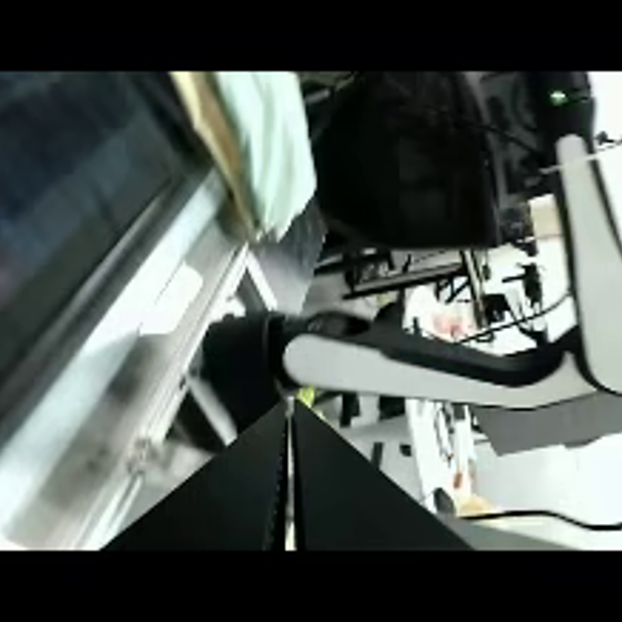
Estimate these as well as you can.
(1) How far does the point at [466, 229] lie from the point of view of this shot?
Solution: about 1595 mm
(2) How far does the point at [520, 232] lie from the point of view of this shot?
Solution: about 3141 mm
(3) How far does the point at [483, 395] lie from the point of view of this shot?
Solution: about 632 mm
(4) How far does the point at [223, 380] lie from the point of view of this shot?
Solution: about 692 mm
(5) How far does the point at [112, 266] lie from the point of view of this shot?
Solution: about 615 mm
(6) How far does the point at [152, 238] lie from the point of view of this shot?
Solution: about 687 mm
